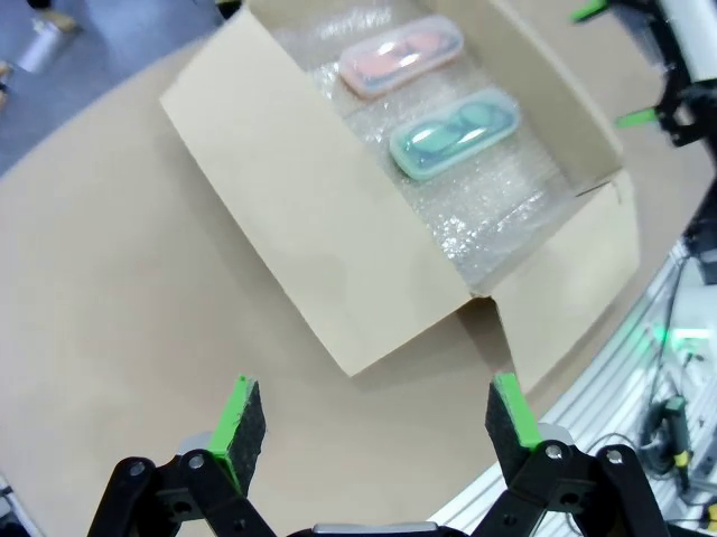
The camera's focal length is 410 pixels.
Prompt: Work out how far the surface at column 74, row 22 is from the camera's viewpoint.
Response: The camera is 50.4 inches from the surface at column 74, row 22.

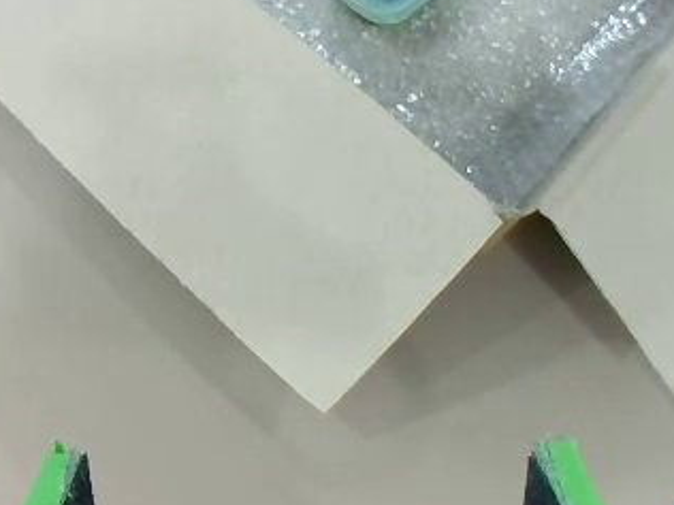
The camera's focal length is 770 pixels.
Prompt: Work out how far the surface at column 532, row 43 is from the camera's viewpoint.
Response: The camera is 16.4 inches from the surface at column 532, row 43.

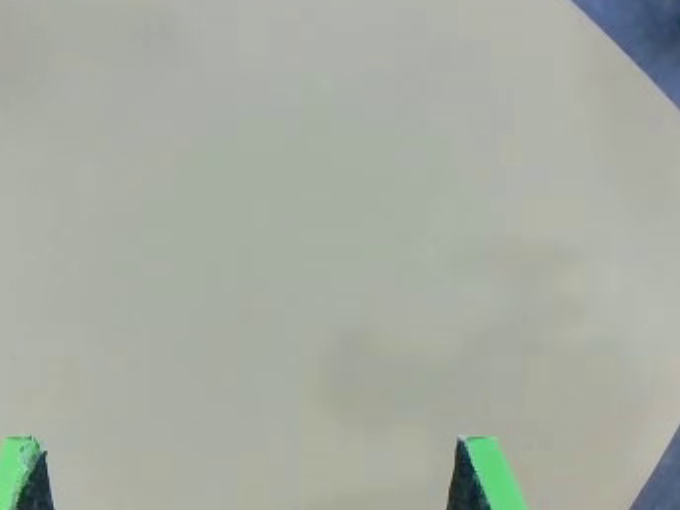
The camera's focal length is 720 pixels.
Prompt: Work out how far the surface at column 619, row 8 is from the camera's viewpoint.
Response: The camera is 66.7 inches from the surface at column 619, row 8.

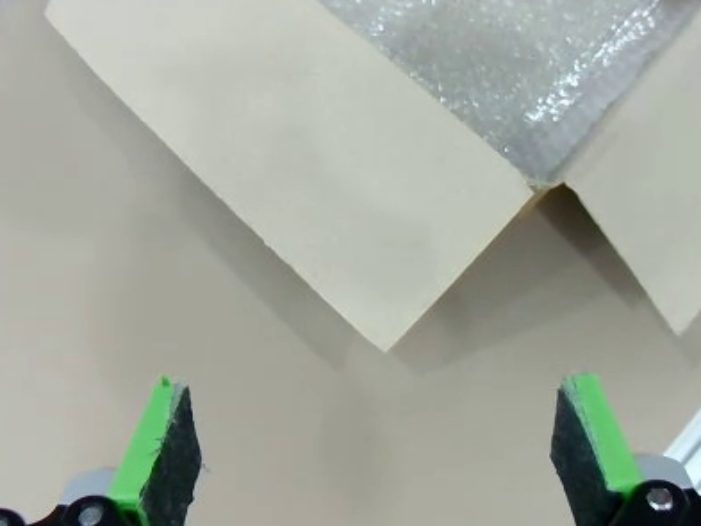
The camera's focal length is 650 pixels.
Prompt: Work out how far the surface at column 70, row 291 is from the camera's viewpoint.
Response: The camera is 16.5 inches from the surface at column 70, row 291.

